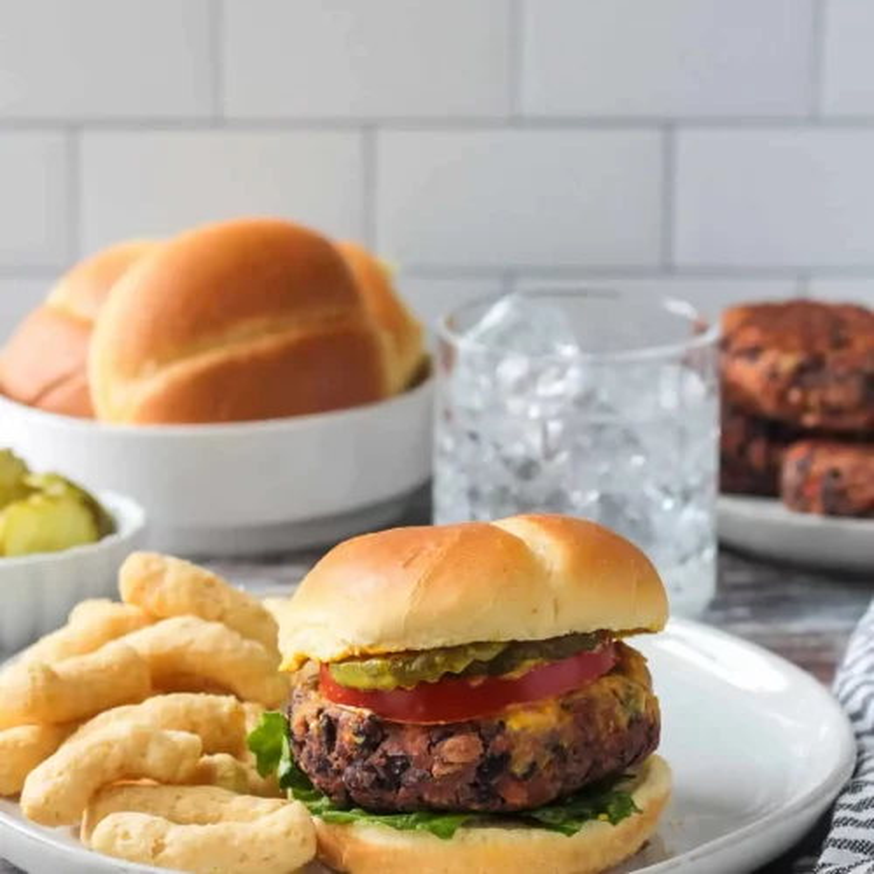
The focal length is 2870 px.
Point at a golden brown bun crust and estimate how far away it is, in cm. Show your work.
Pixel: (469, 589)
Endpoints: (287, 607), (654, 568)
Apparent size = √((654 − 287)² + (607 − 568)²) = 369 px
Actual size ≈ 9.5 cm
Depth = focal length × actual size ÷ apparent size = 2870 × 9.5 ÷ 369 = 73.9 cm
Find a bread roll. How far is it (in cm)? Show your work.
Pixel: (236, 331)
Endpoints: (93, 345), (373, 320)
Apparent size = √((373 − 93)² + (345 − 320)²) = 281 px
Actual size ≈ 10.4 cm
Depth = focal length × actual size ÷ apparent size = 2870 × 10.4 ÷ 281 = 106.2 cm
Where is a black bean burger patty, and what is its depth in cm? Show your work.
Pixel: (478, 749)
Endpoints: (303, 766), (659, 728)
Apparent size = √((659 − 303)² + (766 − 728)²) = 358 px
Actual size ≈ 9.1 cm
Depth = focal length × actual size ÷ apparent size = 2870 × 9.1 ÷ 358 = 73.0 cm
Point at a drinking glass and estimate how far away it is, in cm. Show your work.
Pixel: (584, 420)
Endpoints: (441, 329), (714, 504)
Apparent size = √((714 − 441)² + (504 − 329)²) = 324 px
Actual size ≈ 11.1 cm
Depth = focal length × actual size ÷ apparent size = 2870 × 11.1 ÷ 324 = 98.3 cm
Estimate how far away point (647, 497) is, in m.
0.99
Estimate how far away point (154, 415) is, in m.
1.05
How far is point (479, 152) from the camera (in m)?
1.27
